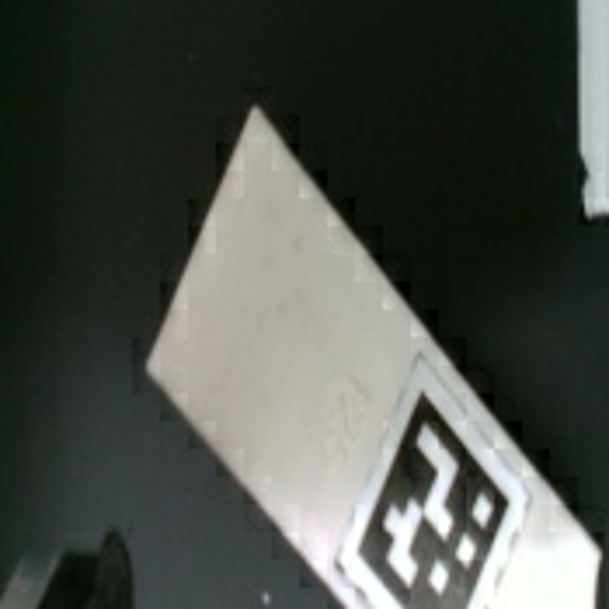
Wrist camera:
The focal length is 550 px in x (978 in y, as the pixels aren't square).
camera to the point at x=541, y=36 distance pls
No need to be exact.
Answer: 0.12 meters
how far is it the point at x=443, y=22 to the point at x=541, y=36
No need to be exact.
Answer: 0.02 meters
How far is the point at x=95, y=311 to the point at x=165, y=36? No need to be exact.
Answer: 0.04 meters
Give the depth of the point at x=53, y=454 relative to the camera. No need to be exact.
Answer: 0.12 meters
For this image, determine the depth of the point at x=147, y=46. No need to be exact.
Answer: 0.12 meters
